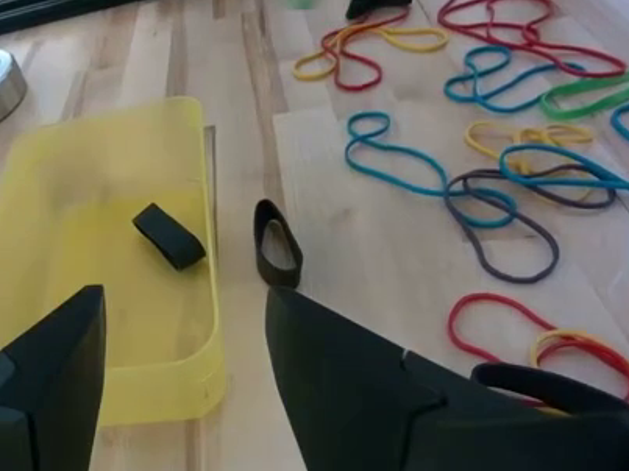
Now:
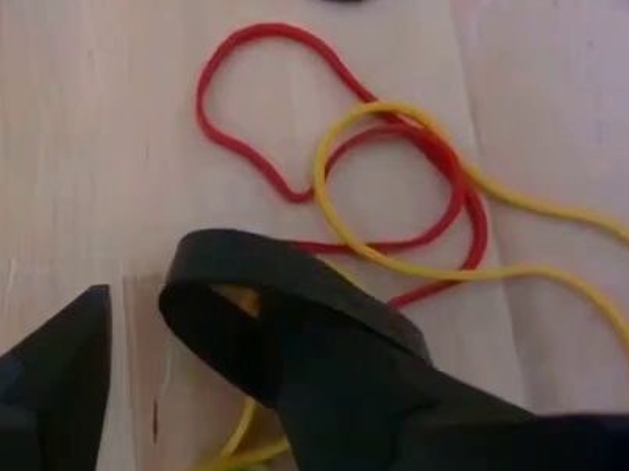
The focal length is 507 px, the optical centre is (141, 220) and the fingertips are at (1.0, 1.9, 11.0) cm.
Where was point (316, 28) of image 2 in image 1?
[509, 295]
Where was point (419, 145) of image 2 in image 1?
[591, 352]
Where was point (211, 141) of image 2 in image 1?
[461, 349]
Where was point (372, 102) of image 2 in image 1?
[554, 329]
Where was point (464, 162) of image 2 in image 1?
out of view
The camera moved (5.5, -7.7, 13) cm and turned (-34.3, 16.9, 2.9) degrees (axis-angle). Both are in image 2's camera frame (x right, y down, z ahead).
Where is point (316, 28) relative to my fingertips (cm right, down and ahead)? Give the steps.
Same point in image 1: (509, 295)
Lens distortion: too large to triangulate
Estimated depth ≈ 12.6 cm
Right of the camera = (x − centre x) × depth ÷ focal length = (316 − 141) × 12.6 ÷ 507 = 4.3 cm
Down from the camera = (y − centre y) × depth ÷ focal length = (28 − 220) × 12.6 ÷ 507 = -4.8 cm
From the fingertips = (right, down, depth) − fingertips = (4.3, -4.8, 12.6) − (1.0, 1.9, 11.0) = (3.3, -6.7, 1.6) cm
Would the fingertips close on that exact spot? no
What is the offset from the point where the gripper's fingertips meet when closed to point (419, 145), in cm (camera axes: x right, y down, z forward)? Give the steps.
Same point in image 1: (591, 352)
Lens distortion: small
Corrected for the turn = (591, 352) rotated by (34.3, -16.9, -2.9) degrees = (382, 24)
Shift in y = 24 − 145 = -121 px
Pixels from centre = 24 − 220 = -196 px
Depth = (focal length × move down − pixels from centre × move ahead) ÷ shift = (507 × (-7.7) − (-196) × 13) ÷ (-121) = (-3903.9 − (-2548)) ÷ (-121) = -1355.9 ÷ (-121) = 11.2 cm
Right of the camera = (x − centre x) × depth ÷ focal length = (419 − 141) × 11.2 ÷ 507 = 6.1 cm
Down from the camera = (y − centre y) × depth ÷ focal length = (145 − 220) × 11.2 ÷ 507 = -1.7 cm
From the fingertips = (right, down, depth) − fingertips = (6.1, -1.7, 11.2) − (1.0, 1.9, 11.0) = (5.1, -3.6, 0.2) cm
Would the fingertips close on that exact spot? no
